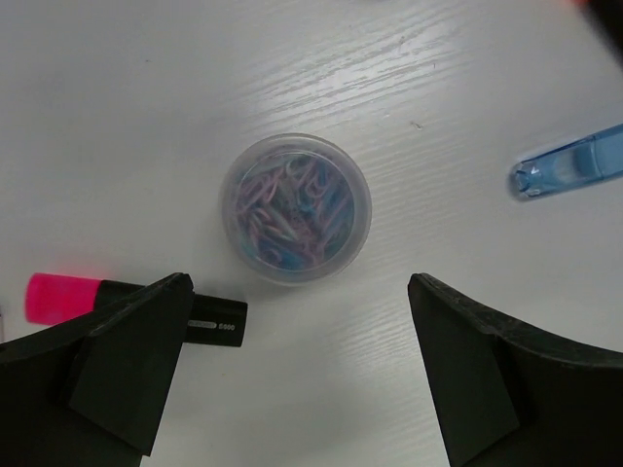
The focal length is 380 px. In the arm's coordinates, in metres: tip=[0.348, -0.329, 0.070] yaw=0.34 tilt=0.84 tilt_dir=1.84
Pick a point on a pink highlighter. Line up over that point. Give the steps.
Pink highlighter: at (56, 299)
Going straight down, the gripper lands at: (299, 279)
Offset right in the image ≈ -0.115 m
Offset up in the image ≈ -0.012 m
Image right, in the arm's axes = (cos(yaw), sin(yaw)) = (cos(0.34), sin(0.34)) = (0.943, 0.333)
Image up, in the arm's axes = (-sin(yaw), cos(yaw)) = (-0.333, 0.943)
Move = offset right · image right + offset up · image up = -0.115 · (0.943, 0.333) + (-0.012) · (-0.333, 0.943) = (-0.104, -0.050) m
Target = tip + move = (0.348, -0.329) + (-0.104, -0.050) = (0.244, -0.379) m
Length of the move = √((-0.104)² + (-0.050)²) = 0.115 m
Lined up already (within 0.02 m)? 0.115 ≥ 0.02, so no
